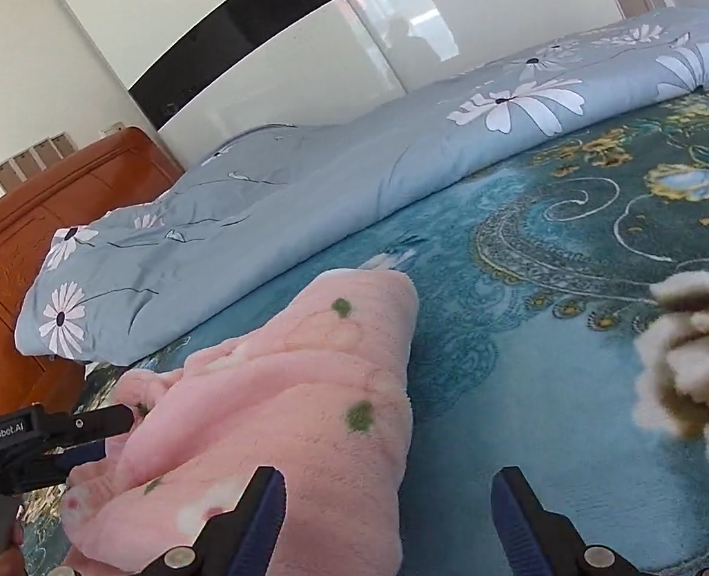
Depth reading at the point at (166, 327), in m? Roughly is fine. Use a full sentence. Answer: The camera is separated from the point at (166, 327) by 0.71 m.
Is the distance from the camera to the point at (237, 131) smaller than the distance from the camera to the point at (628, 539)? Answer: No
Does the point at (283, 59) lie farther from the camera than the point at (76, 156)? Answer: Yes
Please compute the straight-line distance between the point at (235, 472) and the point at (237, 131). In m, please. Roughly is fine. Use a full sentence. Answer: A string stretched from the point at (235, 472) to the point at (237, 131) would measure 1.92 m.
